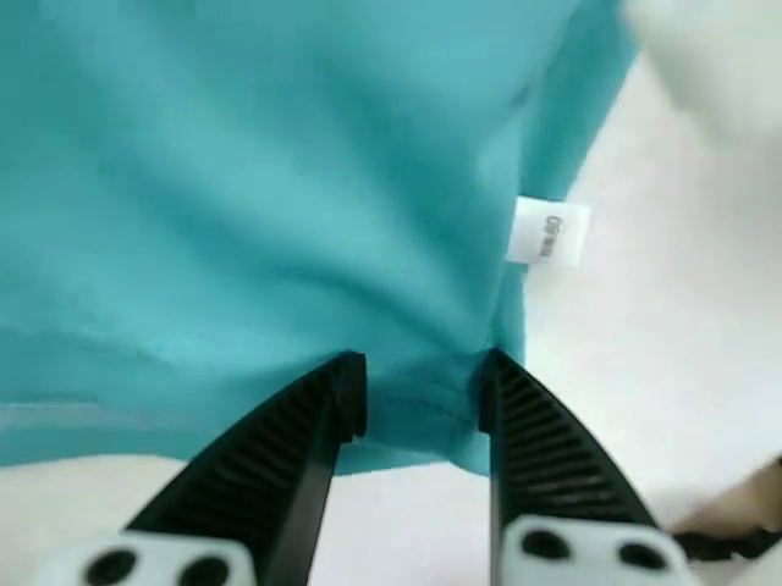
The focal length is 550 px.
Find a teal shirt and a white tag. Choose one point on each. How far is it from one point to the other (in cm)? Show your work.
Teal shirt: pixel (253, 188), depth ≈ 11.3 cm
White tag: pixel (550, 228), depth ≈ 12.4 cm
Difference in the image plane ≈ 6.4 cm
Depth difference = 12.4 − 11.3 = 1.1 cm
Distance = √(difference in the image plane² + depth difference²) = √(6.4² + 1.1²) = 6.5 cm
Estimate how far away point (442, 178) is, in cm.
11.5
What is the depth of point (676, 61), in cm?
11.0
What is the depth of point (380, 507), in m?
0.158
